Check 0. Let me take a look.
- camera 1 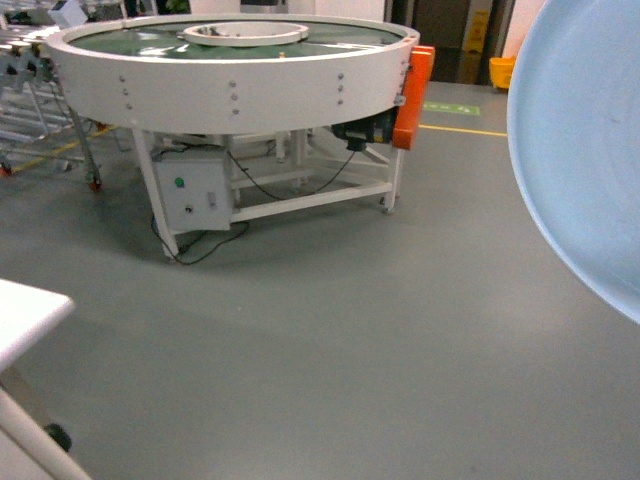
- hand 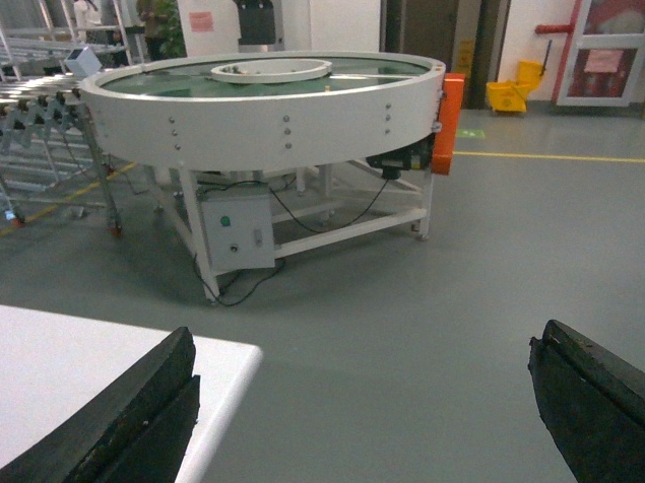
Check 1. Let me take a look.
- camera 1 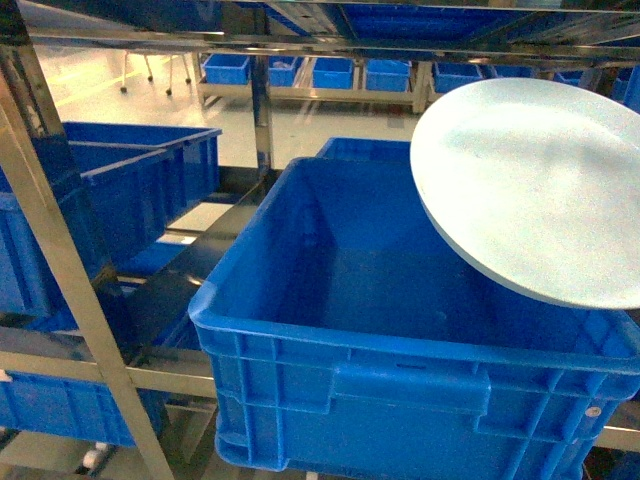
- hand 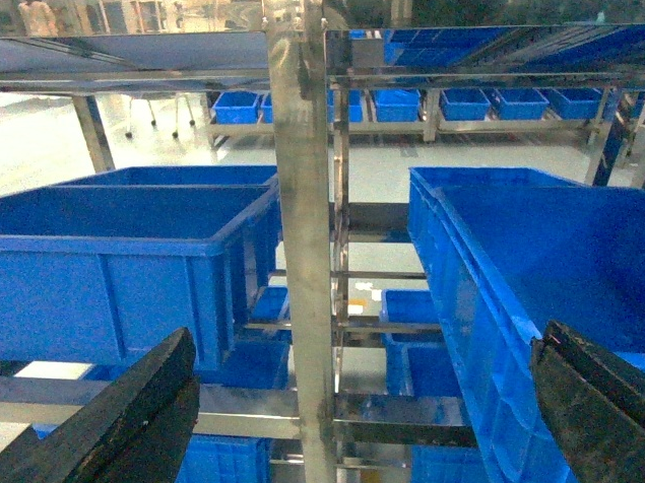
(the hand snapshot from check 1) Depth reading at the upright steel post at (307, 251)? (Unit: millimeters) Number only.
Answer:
326
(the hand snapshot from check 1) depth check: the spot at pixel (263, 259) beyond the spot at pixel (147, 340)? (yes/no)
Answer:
yes
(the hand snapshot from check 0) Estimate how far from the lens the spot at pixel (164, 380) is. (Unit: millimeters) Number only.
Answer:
85
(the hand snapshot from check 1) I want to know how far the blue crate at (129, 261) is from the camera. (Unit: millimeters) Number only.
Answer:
456
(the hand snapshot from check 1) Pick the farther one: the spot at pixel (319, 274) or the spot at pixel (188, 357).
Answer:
spot at pixel (319, 274)
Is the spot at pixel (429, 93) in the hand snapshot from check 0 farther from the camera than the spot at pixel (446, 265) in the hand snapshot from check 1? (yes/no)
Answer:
yes
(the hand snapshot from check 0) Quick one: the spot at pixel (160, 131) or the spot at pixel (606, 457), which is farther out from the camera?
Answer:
spot at pixel (160, 131)
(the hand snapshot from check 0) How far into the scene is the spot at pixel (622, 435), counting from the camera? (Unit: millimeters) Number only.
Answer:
69
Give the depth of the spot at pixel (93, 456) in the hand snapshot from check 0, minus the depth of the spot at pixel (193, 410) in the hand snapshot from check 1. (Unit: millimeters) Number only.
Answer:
-28
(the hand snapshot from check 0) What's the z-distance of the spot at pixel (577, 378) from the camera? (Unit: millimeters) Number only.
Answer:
80
